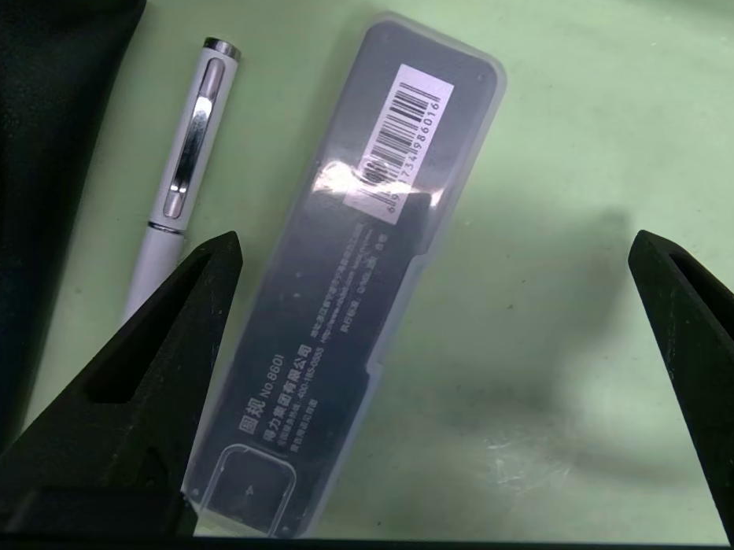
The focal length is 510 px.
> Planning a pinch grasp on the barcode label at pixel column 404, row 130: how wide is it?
About 1.3 centimeters.
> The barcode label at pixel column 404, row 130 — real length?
About 3.5 centimeters.
